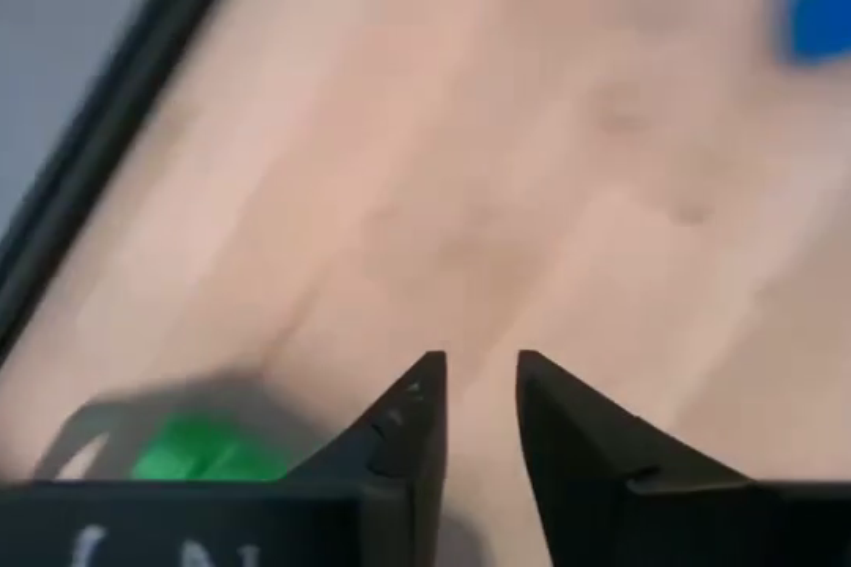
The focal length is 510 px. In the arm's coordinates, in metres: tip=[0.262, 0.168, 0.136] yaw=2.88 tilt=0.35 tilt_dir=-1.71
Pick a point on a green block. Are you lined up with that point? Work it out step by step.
Green block: at (202, 449)
Going straight down, the gripper lands at: (477, 326)
Gap right in the picture ≈ -0.122 m
Gap up in the picture ≈ -0.051 m
Picture right, in the arm's axes = (cos(yaw), sin(yaw)) = (cos(2.88), sin(2.88)) = (-0.966, 0.259)
Picture up, in the arm's axes = (-sin(yaw), cos(yaw)) = (-0.259, -0.966)
Move = gap right * picture right + gap up * picture up = -0.122 * (-0.966, 0.259) + (-0.051) * (-0.259, -0.966) = (0.131, 0.018) m
Target = tip + move = (0.262, 0.168) + (0.131, 0.018) = (0.393, 0.186) m
Distance to move = sqrt(0.131^2 + 0.018^2) = 0.132 m
Lined up (within 0.02 m)? 0.132 >= 0.02, so no
